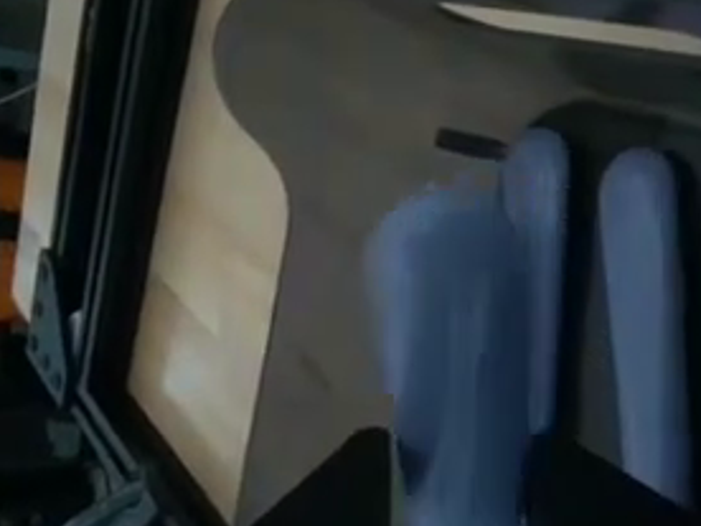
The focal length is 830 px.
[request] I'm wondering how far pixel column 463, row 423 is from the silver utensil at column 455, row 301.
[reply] 0.6 inches.
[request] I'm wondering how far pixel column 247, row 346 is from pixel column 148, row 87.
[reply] 4.8 inches.
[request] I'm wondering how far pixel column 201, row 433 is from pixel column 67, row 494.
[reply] 99.8 inches.
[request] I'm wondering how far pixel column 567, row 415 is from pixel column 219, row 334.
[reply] 6.7 inches.
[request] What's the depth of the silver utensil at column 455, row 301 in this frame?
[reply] 4.0 inches.
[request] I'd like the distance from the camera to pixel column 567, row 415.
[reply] 7.3 inches.
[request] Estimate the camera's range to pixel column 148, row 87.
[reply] 13.9 inches.
